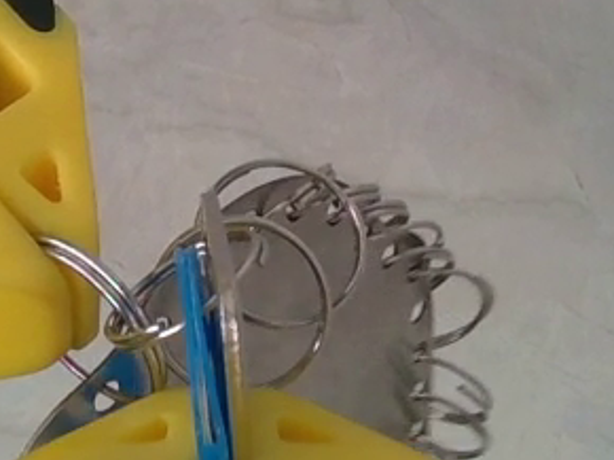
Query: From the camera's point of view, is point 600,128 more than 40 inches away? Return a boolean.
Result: false
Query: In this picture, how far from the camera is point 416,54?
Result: approx. 21.9 inches
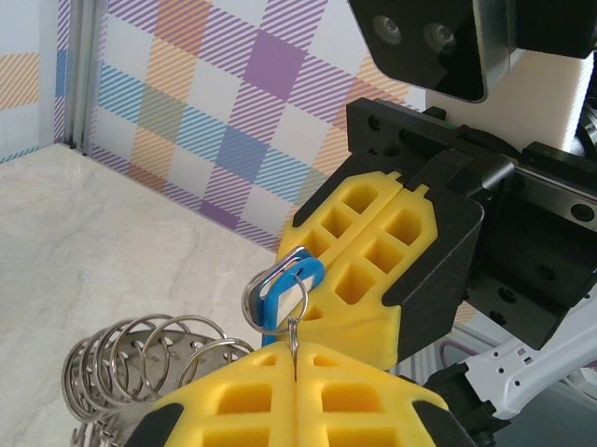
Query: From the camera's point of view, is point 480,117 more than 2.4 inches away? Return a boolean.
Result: true
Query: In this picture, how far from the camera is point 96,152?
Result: approx. 30.9 inches
